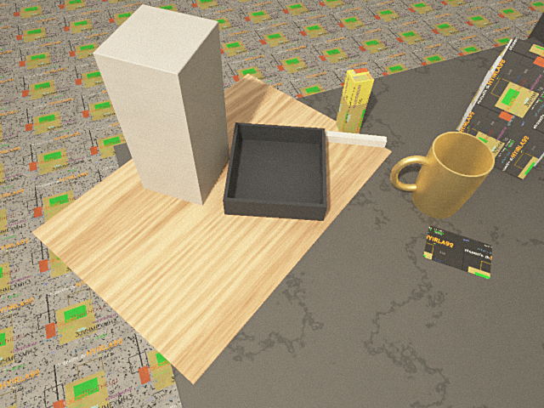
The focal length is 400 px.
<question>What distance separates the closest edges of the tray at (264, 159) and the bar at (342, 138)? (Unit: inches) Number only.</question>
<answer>0.2</answer>
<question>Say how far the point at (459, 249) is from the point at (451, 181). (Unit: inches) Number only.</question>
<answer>4.1</answer>
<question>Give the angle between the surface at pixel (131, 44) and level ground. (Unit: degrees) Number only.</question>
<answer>0</answer>
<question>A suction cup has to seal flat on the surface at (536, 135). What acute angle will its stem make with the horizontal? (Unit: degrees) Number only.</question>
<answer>15</answer>
